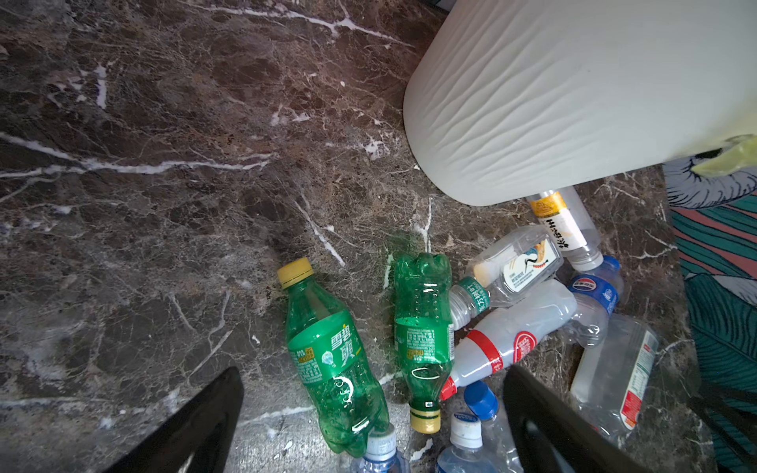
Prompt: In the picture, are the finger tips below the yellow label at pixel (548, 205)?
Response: Yes.

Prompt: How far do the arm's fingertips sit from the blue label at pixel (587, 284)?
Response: 0.422 m.

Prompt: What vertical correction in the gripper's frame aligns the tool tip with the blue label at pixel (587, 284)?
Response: 0.150 m down.

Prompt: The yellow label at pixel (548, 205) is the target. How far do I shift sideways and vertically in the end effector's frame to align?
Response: 0.260 m right / 0.057 m down.

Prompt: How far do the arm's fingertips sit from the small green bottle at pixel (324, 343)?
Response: 0.133 m.

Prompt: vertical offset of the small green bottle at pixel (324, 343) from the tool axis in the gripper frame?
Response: 0.088 m down.

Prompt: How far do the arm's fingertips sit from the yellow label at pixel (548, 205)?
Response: 0.394 m.

